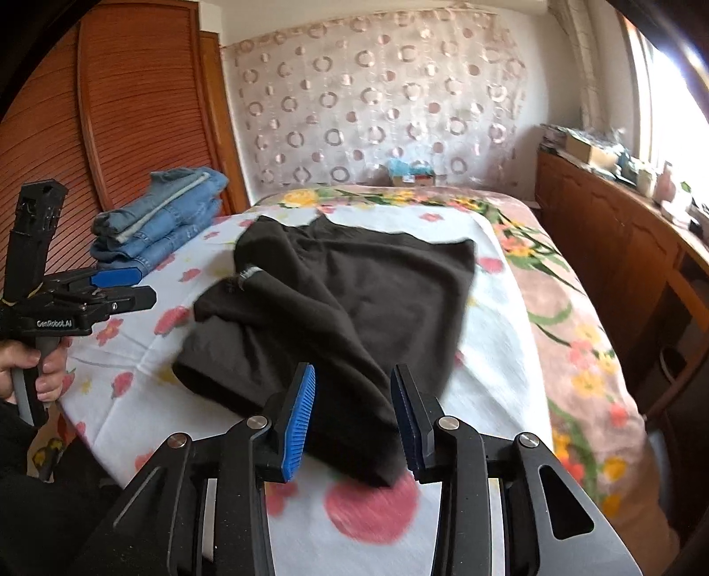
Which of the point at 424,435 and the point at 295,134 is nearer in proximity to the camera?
the point at 424,435

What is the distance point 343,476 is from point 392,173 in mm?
2085

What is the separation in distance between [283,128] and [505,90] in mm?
1775

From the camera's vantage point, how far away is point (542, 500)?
4.3 centimetres

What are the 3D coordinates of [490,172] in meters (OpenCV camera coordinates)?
(1.056, -1.020, 1.769)

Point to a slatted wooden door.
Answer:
(132, 98)

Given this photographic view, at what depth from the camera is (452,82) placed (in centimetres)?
142.9

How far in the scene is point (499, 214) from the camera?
1.11m

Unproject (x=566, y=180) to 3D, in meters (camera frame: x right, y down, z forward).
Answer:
(1.269, -0.747, 1.167)

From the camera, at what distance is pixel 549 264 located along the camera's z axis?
2.116 ft

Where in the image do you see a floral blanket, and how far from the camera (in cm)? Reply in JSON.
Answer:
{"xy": [571, 310], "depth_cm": 48.3}

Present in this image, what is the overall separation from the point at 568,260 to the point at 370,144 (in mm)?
1621

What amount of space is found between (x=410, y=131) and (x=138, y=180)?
1.80 meters

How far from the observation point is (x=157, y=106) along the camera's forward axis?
757 mm

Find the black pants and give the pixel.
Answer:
(355, 310)

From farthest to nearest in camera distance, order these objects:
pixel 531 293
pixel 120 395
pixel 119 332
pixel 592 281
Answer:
pixel 592 281 > pixel 531 293 > pixel 119 332 > pixel 120 395

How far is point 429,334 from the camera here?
21.3cm

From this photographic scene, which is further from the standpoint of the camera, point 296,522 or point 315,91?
point 315,91

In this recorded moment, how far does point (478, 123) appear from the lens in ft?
5.16

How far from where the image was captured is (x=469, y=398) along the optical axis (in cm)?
17.3
